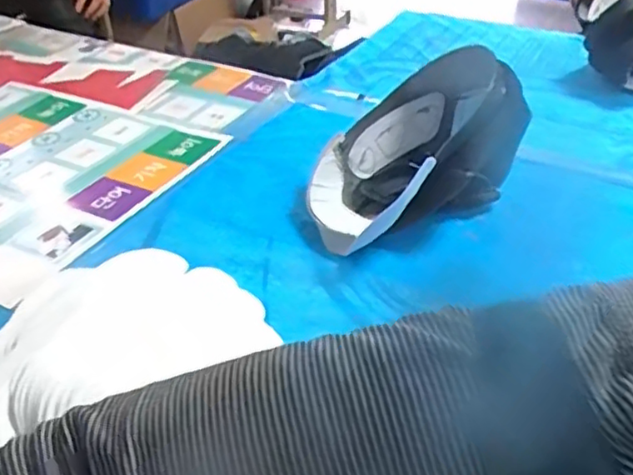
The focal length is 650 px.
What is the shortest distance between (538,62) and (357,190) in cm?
58.7

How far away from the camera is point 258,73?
1.165m

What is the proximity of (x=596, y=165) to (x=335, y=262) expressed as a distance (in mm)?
420

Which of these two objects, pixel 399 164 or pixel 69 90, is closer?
pixel 399 164

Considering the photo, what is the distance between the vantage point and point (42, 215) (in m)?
0.772

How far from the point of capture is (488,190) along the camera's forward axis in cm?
75.1

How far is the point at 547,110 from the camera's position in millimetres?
1005

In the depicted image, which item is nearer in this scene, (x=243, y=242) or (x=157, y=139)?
(x=243, y=242)

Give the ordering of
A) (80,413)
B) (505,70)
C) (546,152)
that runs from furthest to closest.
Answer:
(546,152), (505,70), (80,413)

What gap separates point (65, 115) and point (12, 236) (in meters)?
0.341

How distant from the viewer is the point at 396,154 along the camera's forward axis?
2.690 ft

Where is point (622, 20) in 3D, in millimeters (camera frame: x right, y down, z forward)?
(481, -341, 1014)

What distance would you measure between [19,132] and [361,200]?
537mm

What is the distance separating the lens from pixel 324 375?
23.2 cm

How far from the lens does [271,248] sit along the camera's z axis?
0.725 metres

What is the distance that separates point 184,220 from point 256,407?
585mm

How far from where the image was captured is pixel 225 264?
0.704m

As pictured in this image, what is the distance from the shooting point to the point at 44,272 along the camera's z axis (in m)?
0.716

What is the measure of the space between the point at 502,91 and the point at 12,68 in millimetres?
797

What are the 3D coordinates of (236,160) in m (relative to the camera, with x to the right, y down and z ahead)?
(-0.110, -0.107, 0.893)

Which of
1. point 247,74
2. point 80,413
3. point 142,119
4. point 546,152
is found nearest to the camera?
point 80,413

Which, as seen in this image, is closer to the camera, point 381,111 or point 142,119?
point 381,111

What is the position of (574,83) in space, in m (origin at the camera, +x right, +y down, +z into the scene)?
(0.437, -0.260, 1.094)
